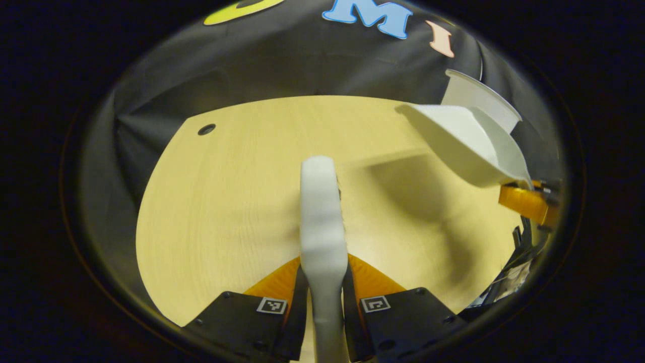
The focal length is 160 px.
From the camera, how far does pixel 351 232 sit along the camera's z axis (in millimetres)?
224

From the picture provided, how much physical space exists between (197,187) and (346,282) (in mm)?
316

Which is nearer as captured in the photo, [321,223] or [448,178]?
[321,223]

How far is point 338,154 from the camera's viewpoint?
310 millimetres

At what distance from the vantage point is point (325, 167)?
0.157m

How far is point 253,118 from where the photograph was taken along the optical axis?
14.69 inches

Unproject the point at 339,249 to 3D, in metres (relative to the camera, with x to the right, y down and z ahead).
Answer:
(0.013, 0.057, 0.111)

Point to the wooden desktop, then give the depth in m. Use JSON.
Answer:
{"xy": [227, 201], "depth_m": 0.237}

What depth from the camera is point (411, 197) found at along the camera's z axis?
265mm

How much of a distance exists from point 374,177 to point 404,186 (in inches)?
2.51

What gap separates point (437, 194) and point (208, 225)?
439 millimetres

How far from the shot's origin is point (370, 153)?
32.2cm

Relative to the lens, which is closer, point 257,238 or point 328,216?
point 328,216

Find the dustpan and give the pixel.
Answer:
(463,146)

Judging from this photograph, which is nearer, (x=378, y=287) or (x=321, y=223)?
(x=378, y=287)

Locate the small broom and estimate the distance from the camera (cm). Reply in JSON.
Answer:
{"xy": [322, 222], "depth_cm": 12.3}

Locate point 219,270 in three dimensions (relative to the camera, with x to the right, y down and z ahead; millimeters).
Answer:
(-153, 148, 168)

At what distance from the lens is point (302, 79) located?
41.3 centimetres

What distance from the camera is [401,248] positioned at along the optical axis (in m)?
0.209

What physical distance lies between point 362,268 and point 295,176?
8.03 inches
